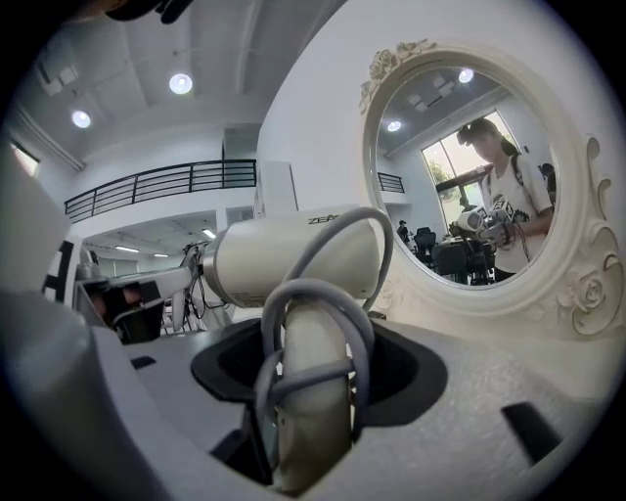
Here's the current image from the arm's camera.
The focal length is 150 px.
Say whether pixel (251, 303) sits closer to the lens than pixel (219, 219) does.
Yes.
Please verify whether the lens is less than 70 cm from pixel (264, 174).
No.
Depth to pixel (278, 308), please. (in cm)
8.7
What's the z-distance of pixel (275, 283) from the camera? (in cm)
10.1
